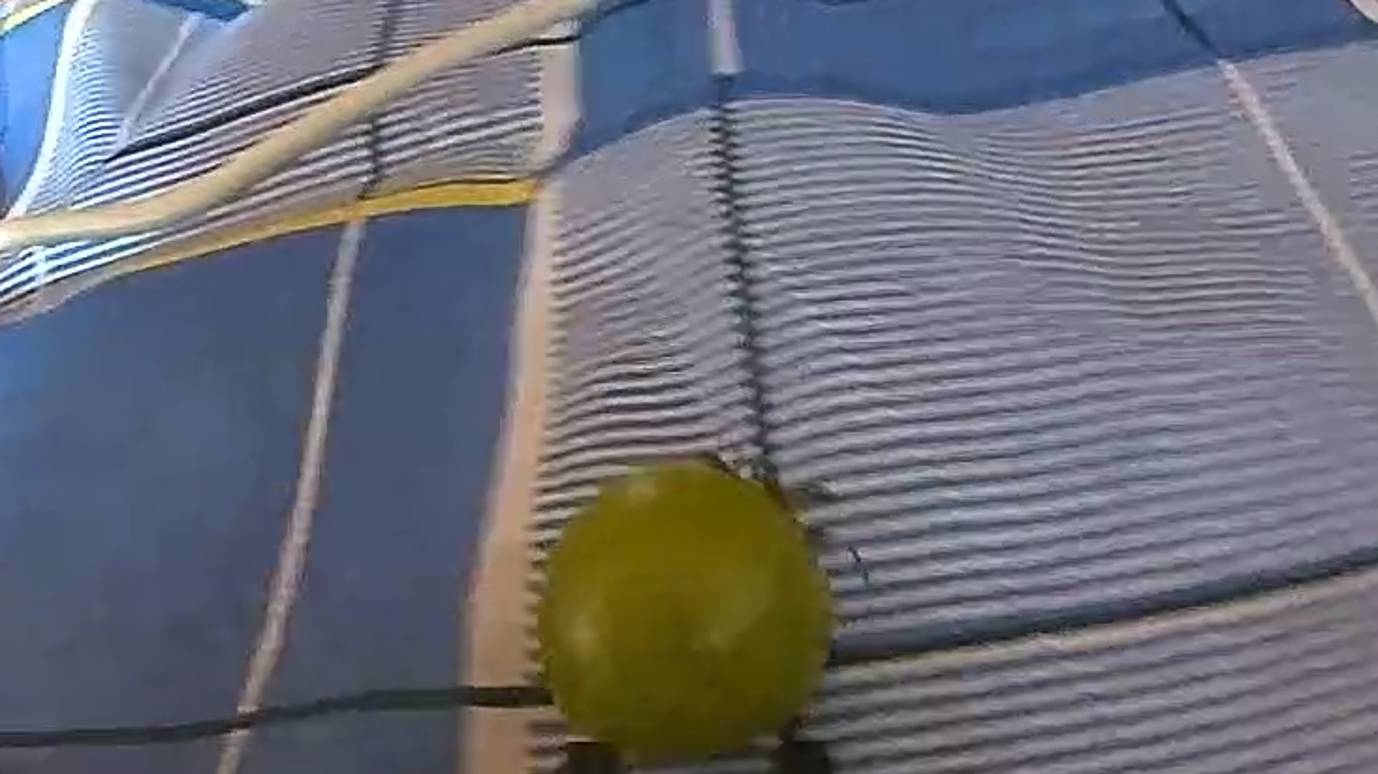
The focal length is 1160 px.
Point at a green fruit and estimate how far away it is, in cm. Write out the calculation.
Location: (685, 607)
Edges: (675, 460), (695, 760)
Apparent size = sqrt((695 - 675)**2 + (760 - 460)**2) = 301 px
Physical size ~ 3.3 cm
Depth = focal length * physical size / apparent size = 1160 * 3.3 / 301 = 12.7 cm
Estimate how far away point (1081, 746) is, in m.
0.123
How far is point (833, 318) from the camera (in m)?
0.170
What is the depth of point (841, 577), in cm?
14.5
